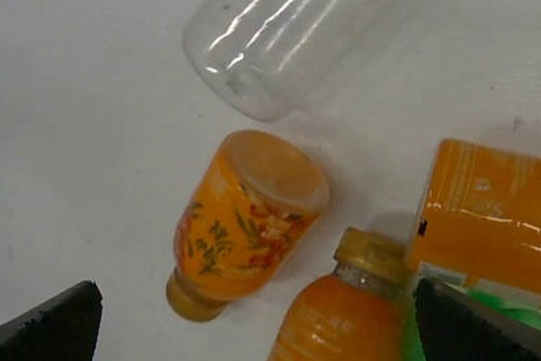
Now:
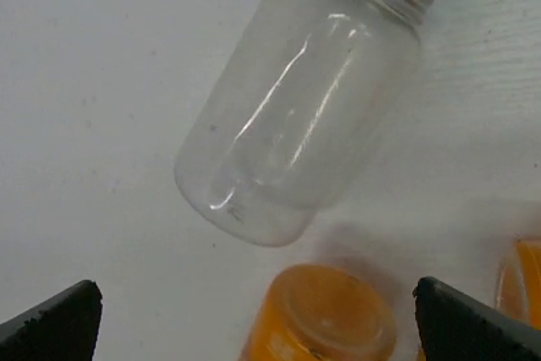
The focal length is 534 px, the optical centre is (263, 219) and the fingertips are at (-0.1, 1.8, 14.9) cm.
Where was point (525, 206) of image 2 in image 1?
[474, 124]
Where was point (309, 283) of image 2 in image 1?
[260, 144]
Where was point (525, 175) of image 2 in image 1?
[482, 96]
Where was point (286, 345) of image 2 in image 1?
[222, 180]
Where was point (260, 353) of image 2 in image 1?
[201, 190]
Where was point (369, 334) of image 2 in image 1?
[301, 196]
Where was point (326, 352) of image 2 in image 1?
[254, 192]
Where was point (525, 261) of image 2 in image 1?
[442, 148]
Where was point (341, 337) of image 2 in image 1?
[273, 188]
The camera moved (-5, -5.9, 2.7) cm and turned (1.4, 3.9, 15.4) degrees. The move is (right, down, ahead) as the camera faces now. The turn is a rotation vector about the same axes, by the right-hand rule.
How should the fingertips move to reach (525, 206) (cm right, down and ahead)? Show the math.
In image 1: (474, 124)
Lens distortion: small
Without the rotation = (474, 124) rotated by (-1.4, -3.9, -15.4) degrees = (403, 93)
Disparity in x = 403 − 525 = -122 px
Pixels from centre = 403 − 263 = 140 px
Depth = (focal length × move right − pixels from centre × move ahead) / disparity = (534 × (-5) − 140 × 2.7) / (-122) = (-2670 − 378) / (-122) = -3048 / (-122) = 25.0 cm
Right of the camera = (x − centre x) × depth / focal length = (525 − 263) × 25.0 / 534 = 12.3 cm
Down from the camera = (y − centre y) × depth / focal length = (206 − 219) × 25.0 / 534 = -0.6 cm
Offset = (right, down, depth) − fingertips = (12.3, -0.6, 25.0) − (-0.1, 1.8, 14.9) = (12.4, -2.4, 10.1) cm
Between the fingers? no
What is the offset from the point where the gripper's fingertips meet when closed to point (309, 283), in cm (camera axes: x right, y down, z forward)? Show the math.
In image 1: (260, 144)
Lens distortion: small
Without the rotation = (260, 144) rotated by (-1.4, -3.9, -15.4) degrees = (206, 165)
Disparity in y = 165 − 283 = -118 px
Pixels from centre = 165 − 219 = -54 px
Depth = (focal length × move down − pixels from centre × move ahead) / disparity = (534 × (-5.9) − (-54) × 2.7) / (-118) = (-3150.6 − (-145.8)) / (-118) = -3004.8 / (-118) = 25.5 cm
Right of the camera = (x − centre x) × depth / focal length = (309 − 263) × 25.5 / 534 = 2.2 cm
Down from the camera = (y − centre y) × depth / focal length = (283 − 219) × 25.5 / 534 = 3.1 cm
Offset = (right, down, depth) − fingertips = (2.2, 3.1, 25.5) − (-0.1, 1.8, 14.9) = (2.3, 1.3, 10.6) cm
Between the fingers? no
